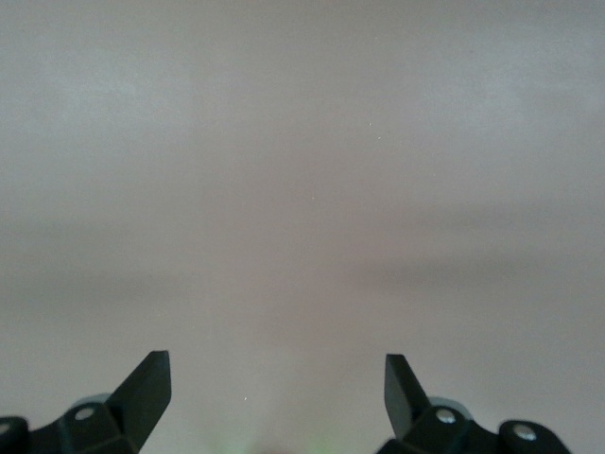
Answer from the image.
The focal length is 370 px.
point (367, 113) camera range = 511 mm
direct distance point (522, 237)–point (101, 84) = 649 mm
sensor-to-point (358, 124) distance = 515 mm
